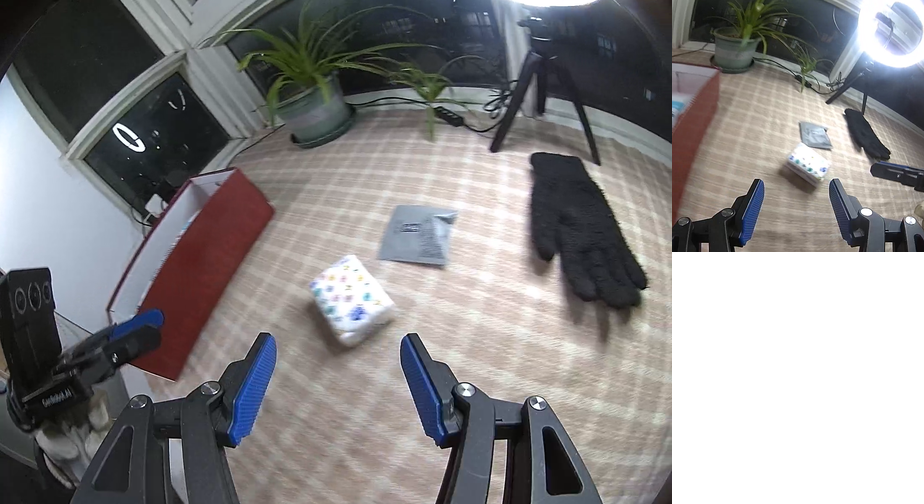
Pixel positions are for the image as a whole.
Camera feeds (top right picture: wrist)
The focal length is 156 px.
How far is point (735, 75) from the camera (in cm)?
40.8
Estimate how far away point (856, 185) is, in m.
0.32
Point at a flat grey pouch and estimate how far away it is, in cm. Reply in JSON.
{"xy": [815, 139], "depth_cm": 34.8}
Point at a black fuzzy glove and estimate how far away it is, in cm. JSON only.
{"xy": [867, 133], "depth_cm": 43.6}
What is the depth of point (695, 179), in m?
0.20
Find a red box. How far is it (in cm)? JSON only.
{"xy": [673, 148], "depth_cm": 13.3}
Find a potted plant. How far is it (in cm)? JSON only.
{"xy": [735, 47], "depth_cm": 34.2}
